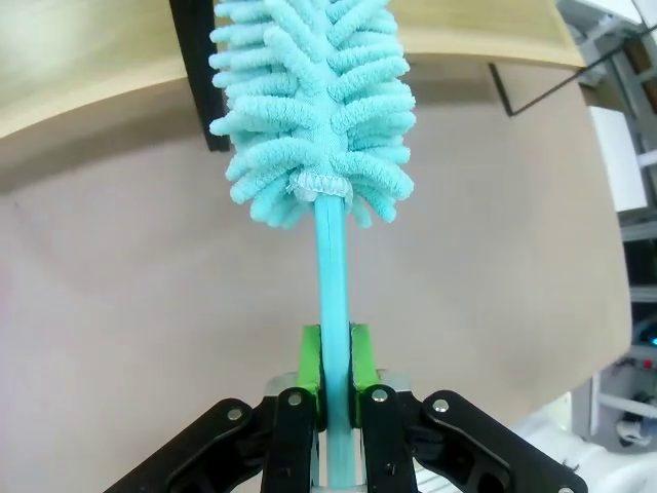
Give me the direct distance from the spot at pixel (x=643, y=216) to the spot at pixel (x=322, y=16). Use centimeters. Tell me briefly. Best guess: 175.9 centimeters.
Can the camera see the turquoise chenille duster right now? yes
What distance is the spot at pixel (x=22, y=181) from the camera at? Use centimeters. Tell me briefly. Close to 33.4 centimeters.
